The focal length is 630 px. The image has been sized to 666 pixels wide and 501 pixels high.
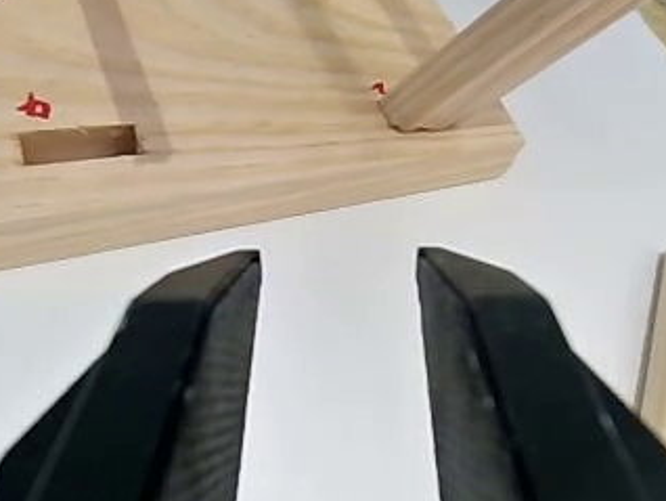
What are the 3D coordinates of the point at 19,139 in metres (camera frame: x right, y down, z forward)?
(-0.097, -0.035, 0.198)

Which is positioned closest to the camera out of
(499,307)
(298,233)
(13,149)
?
(499,307)

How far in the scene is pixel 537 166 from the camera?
32.2cm

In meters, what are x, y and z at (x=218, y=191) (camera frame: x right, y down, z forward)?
(-0.039, -0.020, 0.218)

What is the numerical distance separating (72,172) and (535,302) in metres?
0.163

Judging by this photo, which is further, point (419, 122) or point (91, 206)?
point (419, 122)

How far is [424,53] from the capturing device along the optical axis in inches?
11.41

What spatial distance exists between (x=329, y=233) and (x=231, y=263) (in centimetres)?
16.0

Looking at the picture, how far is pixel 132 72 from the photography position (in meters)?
0.224

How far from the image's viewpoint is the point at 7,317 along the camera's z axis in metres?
0.197

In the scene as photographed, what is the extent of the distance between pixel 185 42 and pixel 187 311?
18.8 cm

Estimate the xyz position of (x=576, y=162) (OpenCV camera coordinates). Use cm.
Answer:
(12.9, -4.7, 33.3)

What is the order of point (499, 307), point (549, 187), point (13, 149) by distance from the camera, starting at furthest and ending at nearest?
point (549, 187) > point (13, 149) > point (499, 307)

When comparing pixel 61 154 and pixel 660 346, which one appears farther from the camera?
pixel 660 346

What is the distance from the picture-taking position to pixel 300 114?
24.2cm

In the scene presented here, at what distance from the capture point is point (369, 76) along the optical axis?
0.269 meters

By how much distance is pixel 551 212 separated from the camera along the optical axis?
1.011 feet

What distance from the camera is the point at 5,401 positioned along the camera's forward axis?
0.186 m

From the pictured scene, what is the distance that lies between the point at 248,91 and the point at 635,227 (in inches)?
8.31

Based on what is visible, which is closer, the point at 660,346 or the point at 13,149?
the point at 13,149

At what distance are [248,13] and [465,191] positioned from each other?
125 millimetres

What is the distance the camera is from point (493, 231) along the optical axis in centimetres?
28.8
